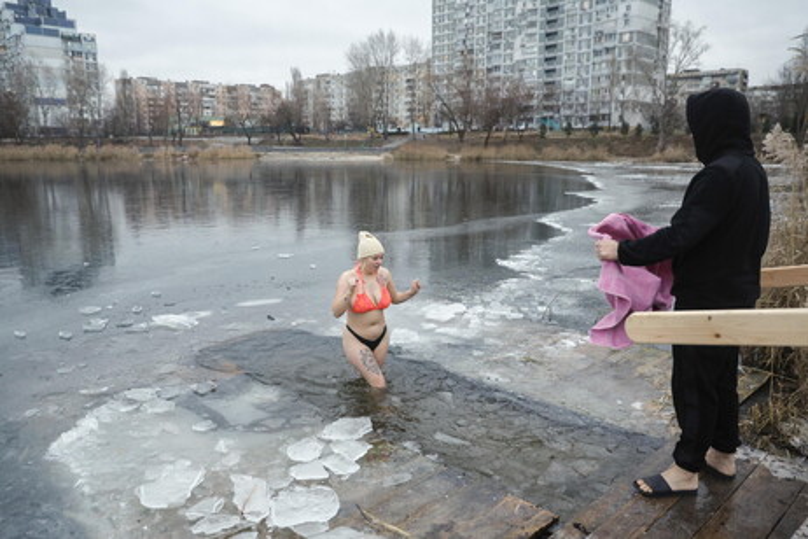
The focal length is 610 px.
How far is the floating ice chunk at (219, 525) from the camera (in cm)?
289.8
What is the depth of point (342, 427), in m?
3.938
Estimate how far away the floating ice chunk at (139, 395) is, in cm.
456.8
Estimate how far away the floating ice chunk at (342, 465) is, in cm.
346.9
